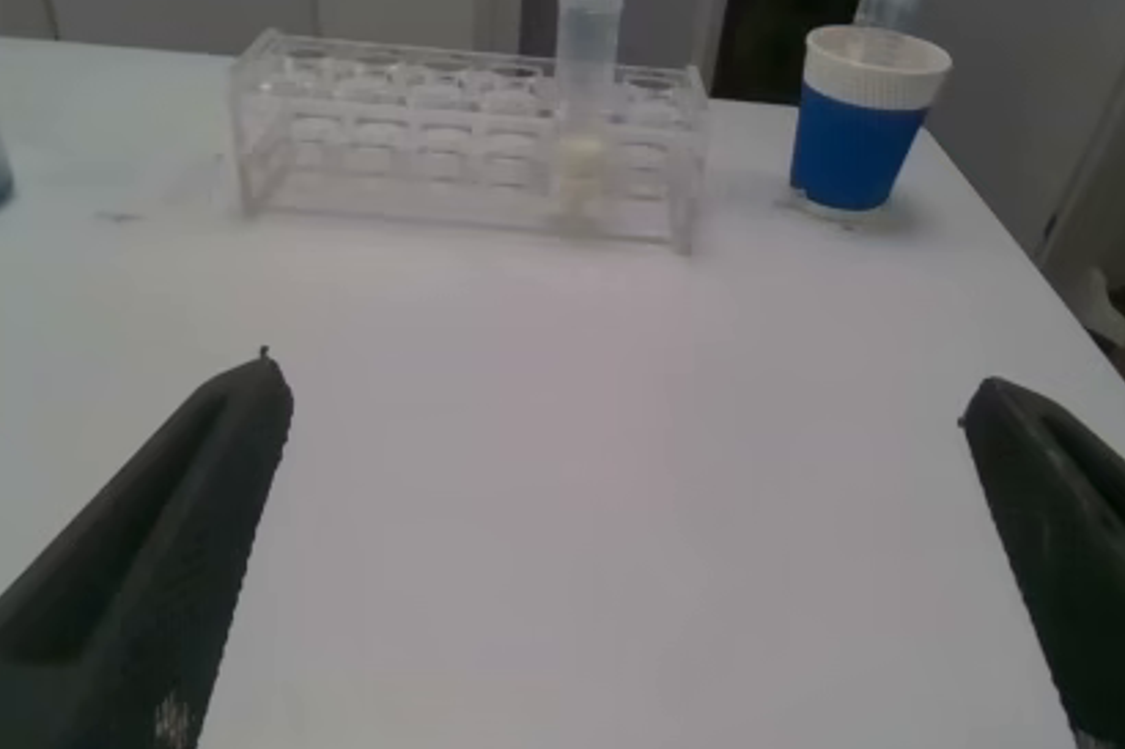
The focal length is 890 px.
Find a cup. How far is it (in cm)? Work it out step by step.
Position in the image: (873, 69)
Opposite edges: (858, 214), (881, 32)
Apparent size = √((881 - 858)² + (214 - 32)²) = 183 px
Physical size ≈ 9.9 cm
Depth = focal length · physical size / apparent size = 890 · 9.9 / 183 = 48.1 cm
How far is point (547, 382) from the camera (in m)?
0.379
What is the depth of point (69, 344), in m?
0.373
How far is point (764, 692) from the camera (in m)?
0.268
